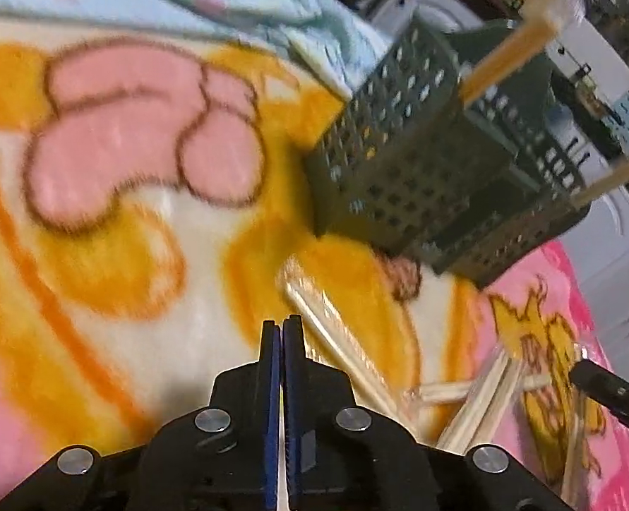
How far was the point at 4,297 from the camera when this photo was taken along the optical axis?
0.123m

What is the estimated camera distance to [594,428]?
354 mm

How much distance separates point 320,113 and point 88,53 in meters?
0.184

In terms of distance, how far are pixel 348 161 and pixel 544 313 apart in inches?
11.67

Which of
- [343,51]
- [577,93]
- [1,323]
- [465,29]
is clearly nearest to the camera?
[1,323]

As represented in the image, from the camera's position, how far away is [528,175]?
0.256 metres

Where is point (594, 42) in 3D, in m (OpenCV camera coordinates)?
(1.267, -0.903, 1.461)

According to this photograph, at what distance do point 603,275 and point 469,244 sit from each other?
1.410 m

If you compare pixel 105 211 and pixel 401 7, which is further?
pixel 401 7

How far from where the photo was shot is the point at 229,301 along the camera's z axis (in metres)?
0.184

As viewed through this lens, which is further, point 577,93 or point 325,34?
point 577,93

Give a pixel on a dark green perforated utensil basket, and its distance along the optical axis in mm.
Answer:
[416,158], 213 mm

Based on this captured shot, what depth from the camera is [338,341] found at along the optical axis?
20.5cm

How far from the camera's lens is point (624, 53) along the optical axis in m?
1.425

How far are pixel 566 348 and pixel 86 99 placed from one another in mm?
478

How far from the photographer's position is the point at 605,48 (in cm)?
144.8

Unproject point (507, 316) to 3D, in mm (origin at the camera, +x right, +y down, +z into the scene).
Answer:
(165, 53, 343)

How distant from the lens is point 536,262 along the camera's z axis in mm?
460
